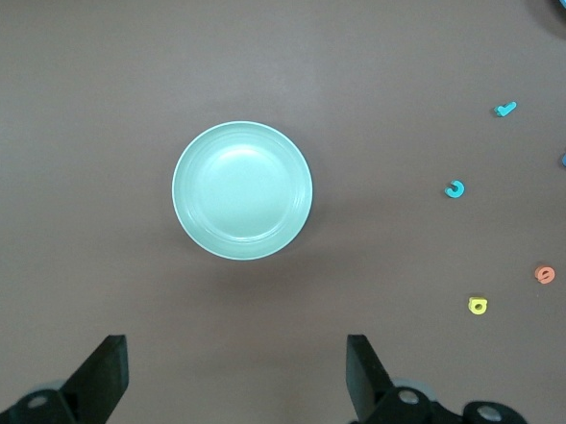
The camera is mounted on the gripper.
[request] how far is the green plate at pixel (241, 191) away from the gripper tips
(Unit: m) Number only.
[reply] 0.388
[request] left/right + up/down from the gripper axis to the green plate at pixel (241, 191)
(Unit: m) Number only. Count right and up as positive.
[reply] (-0.019, 0.044)
